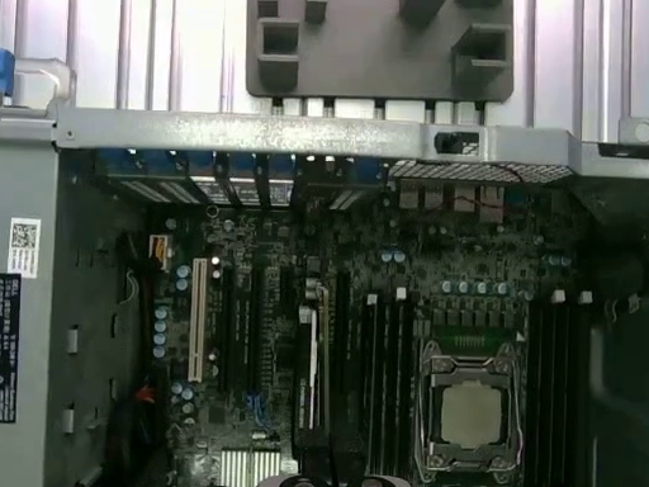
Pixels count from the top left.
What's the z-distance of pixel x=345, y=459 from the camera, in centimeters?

13.1

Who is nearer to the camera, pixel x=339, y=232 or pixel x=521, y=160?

pixel x=521, y=160

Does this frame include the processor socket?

yes

